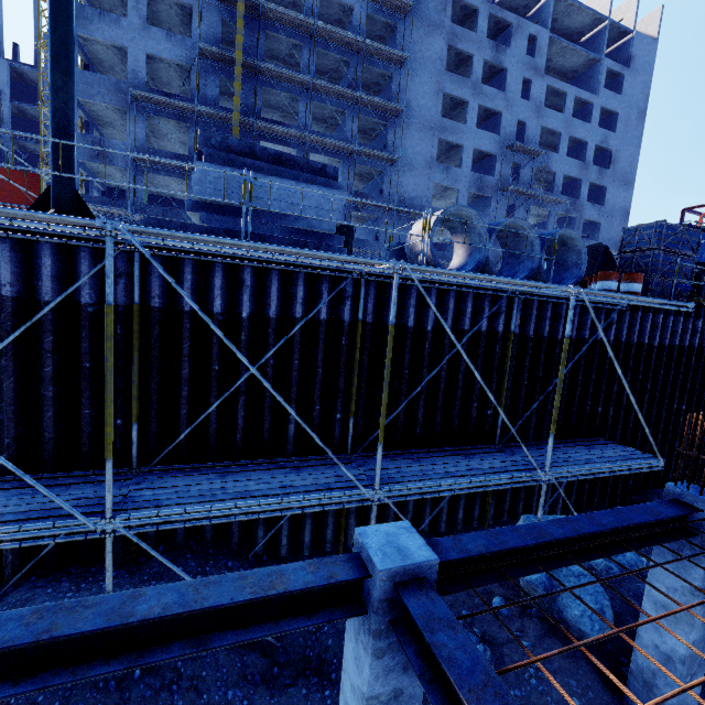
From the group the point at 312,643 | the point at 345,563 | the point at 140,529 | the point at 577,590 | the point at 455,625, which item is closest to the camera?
the point at 455,625

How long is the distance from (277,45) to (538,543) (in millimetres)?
38294

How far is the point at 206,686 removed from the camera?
5.07 meters

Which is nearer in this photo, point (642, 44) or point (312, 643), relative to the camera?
point (312, 643)

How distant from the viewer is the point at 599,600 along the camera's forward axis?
639 centimetres

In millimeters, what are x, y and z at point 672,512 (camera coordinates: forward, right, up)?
(4734, 4298, -2153)

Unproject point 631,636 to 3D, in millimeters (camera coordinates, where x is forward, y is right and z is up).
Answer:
(6641, 5261, -5344)

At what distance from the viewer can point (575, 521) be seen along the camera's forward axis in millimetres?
4316

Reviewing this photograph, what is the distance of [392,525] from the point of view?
12.0ft

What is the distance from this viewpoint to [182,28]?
28141 mm

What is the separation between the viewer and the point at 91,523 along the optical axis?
15.4ft

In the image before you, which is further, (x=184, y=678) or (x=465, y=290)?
(x=465, y=290)

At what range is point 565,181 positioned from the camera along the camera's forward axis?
41562 millimetres

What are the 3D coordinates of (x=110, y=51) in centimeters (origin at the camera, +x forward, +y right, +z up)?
(2559, -1756, 2187)

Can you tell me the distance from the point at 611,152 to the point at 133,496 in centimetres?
5449

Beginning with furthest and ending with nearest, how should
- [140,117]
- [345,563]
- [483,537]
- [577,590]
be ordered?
[140,117] → [577,590] → [483,537] → [345,563]

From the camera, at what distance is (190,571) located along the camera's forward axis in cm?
640

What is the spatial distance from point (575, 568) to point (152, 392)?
8693 mm

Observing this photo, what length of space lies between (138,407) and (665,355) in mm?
14339

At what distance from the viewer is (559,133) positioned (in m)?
38.9

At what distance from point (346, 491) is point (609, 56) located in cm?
5981

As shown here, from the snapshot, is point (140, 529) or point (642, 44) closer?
point (140, 529)

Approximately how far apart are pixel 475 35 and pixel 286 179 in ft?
118
